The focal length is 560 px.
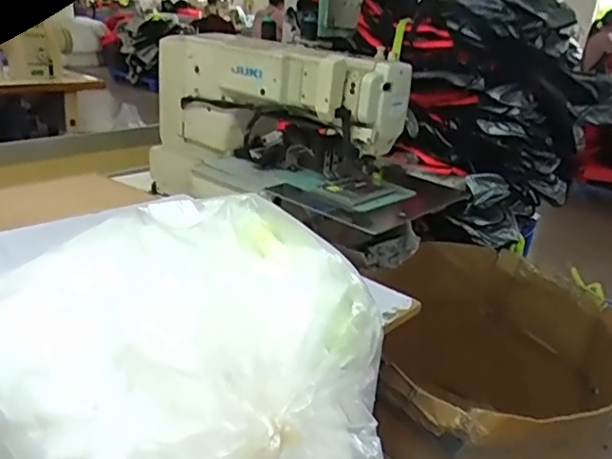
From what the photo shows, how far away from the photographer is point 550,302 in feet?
4.63

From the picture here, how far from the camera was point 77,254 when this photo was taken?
0.53 m

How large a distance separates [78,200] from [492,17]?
1.10m

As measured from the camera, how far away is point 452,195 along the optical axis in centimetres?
133.3

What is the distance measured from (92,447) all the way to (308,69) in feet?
2.51

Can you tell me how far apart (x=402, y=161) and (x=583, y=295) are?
0.61 metres

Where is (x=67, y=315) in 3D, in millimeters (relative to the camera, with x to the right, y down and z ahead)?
(-196, 71, 460)

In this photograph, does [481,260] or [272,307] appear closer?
[272,307]

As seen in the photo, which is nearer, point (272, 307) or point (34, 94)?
point (272, 307)

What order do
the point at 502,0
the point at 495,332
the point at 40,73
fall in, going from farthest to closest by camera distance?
the point at 40,73 → the point at 495,332 → the point at 502,0

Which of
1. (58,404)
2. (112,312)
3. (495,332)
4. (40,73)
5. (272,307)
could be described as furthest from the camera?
(40,73)

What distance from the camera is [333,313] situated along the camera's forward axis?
54.7 cm

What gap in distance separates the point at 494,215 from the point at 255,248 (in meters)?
1.22

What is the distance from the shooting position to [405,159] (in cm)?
168.2

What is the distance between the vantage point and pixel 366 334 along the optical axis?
579 millimetres

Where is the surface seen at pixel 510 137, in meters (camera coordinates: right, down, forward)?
(0.578, -0.262, 1.582)

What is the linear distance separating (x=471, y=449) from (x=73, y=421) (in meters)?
0.73

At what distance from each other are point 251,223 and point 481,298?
1120 mm

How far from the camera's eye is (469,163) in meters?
1.67

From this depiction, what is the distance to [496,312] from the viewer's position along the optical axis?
1542 mm

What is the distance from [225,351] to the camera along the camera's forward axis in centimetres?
47.4

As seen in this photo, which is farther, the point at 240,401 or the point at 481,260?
the point at 481,260

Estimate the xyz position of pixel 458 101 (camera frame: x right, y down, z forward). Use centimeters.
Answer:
(45.2, -37.8, 165.3)
